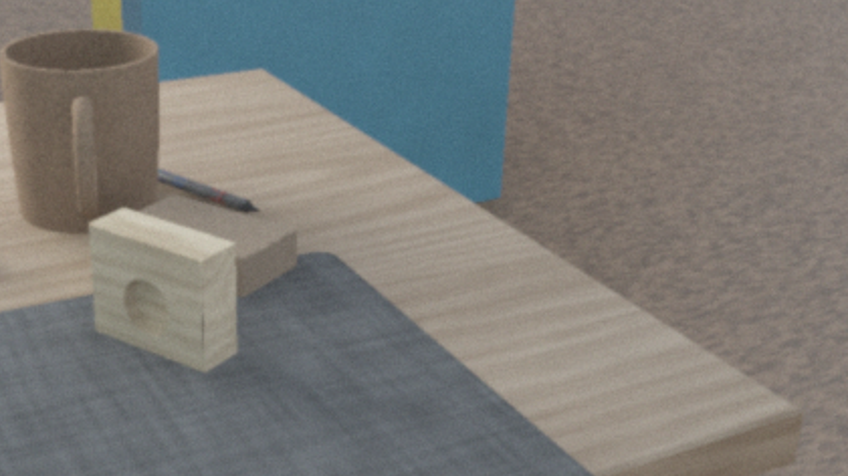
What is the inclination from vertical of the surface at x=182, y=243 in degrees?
89°

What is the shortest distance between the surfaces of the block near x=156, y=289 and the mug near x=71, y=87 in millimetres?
58 mm

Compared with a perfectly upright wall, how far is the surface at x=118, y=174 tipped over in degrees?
3°

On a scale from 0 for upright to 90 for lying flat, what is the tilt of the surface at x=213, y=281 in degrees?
0°

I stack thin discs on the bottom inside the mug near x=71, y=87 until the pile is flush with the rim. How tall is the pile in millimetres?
82 mm

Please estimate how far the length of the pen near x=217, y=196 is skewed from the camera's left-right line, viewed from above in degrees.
36°

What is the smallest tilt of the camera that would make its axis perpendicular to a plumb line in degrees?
24°

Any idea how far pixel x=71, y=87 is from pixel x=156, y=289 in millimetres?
140 mm

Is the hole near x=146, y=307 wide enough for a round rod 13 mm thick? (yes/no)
yes

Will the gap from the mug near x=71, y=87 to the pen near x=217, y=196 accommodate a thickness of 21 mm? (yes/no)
no

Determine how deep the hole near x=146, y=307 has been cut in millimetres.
7 mm

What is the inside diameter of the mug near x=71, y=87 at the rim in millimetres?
75 mm

